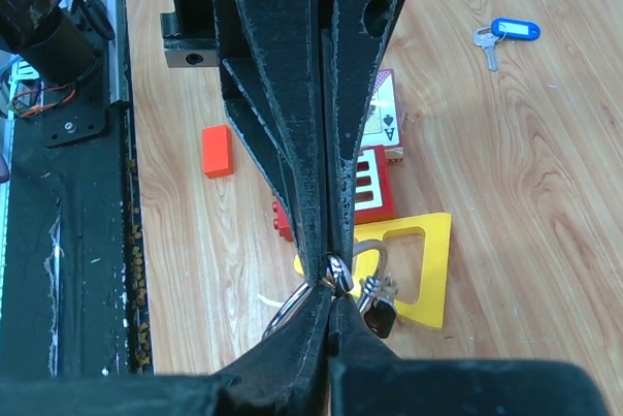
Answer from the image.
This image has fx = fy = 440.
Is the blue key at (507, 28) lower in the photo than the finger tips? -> no
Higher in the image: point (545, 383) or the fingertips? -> the fingertips
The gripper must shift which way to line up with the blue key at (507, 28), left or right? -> right
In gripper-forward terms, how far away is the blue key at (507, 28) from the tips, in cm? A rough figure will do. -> roughly 37 cm
